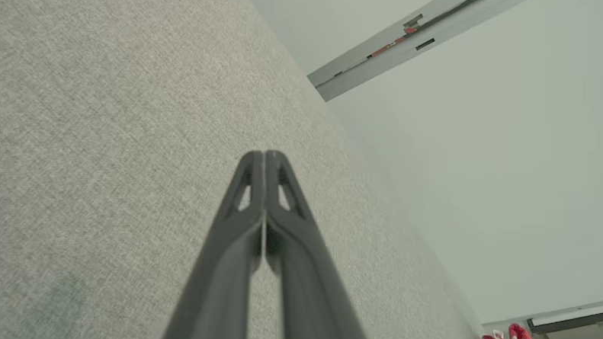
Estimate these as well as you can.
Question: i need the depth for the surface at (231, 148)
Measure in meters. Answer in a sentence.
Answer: Looking through the camera, the surface at (231, 148) is about 0.250 m away.

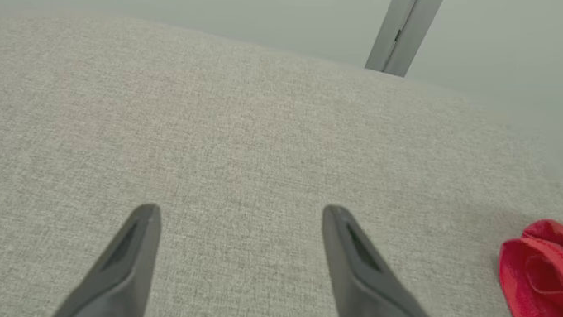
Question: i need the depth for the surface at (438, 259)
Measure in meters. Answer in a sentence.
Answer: Looking through the camera, the surface at (438, 259) is about 0.223 m away.

